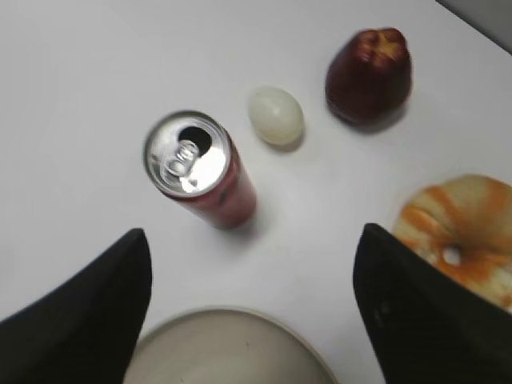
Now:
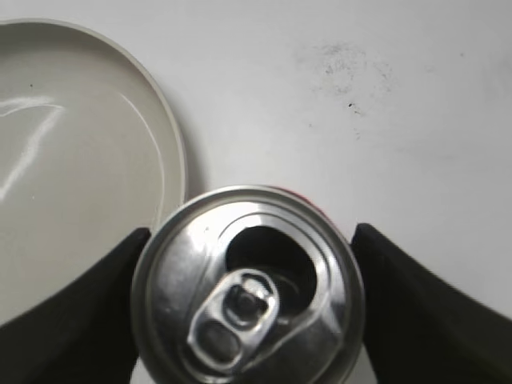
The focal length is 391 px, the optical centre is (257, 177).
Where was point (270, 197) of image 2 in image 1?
moved
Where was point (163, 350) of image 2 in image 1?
moved
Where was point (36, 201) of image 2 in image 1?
out of view
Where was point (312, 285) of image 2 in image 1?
moved
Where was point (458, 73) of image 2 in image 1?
out of view
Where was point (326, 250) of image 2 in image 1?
moved
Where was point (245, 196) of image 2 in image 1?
moved
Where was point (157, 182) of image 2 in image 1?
out of view
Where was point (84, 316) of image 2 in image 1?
on the gripper
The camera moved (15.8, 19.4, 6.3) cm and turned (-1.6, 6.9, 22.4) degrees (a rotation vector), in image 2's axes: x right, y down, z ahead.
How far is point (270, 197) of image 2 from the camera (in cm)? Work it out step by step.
Same point in image 1: it moved, so can't triangulate
Estimated depth ≈ 9.5 cm
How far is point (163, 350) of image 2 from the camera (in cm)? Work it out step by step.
Same point in image 1: it moved, so can't triangulate
Estimated depth ≈ 8.5 cm
